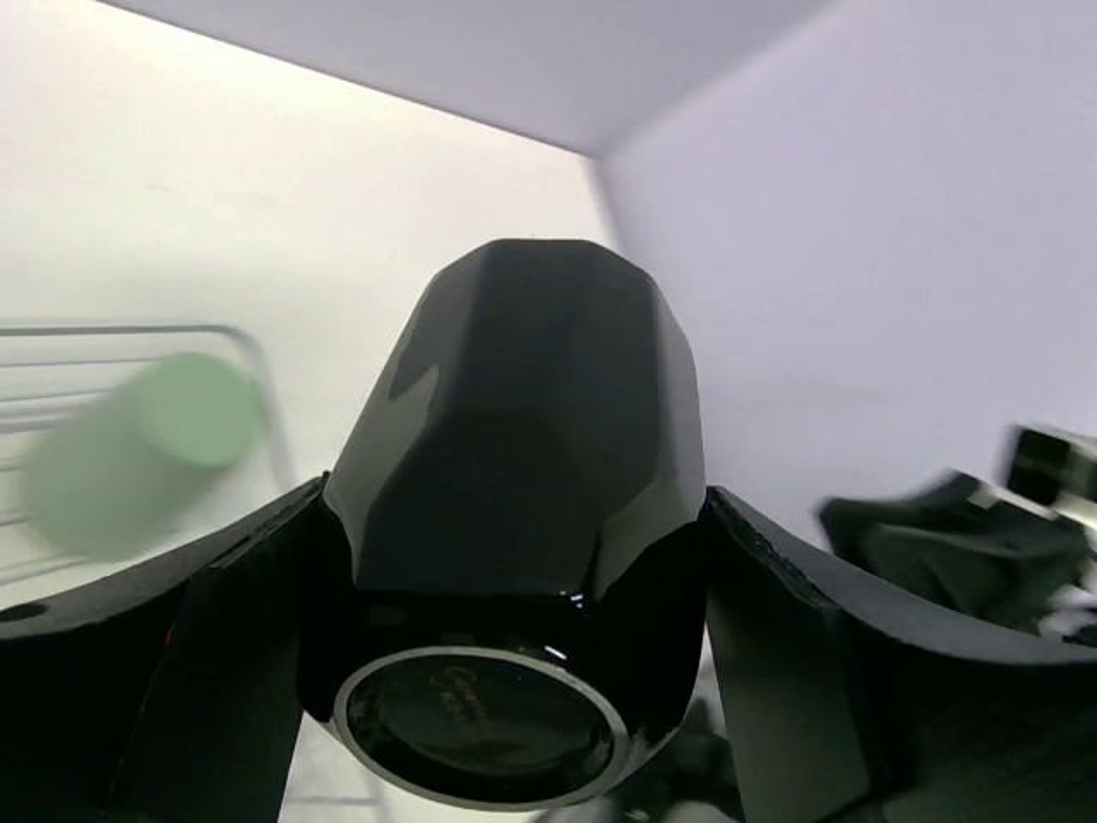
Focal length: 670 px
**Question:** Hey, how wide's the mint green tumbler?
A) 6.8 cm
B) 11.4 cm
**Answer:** A

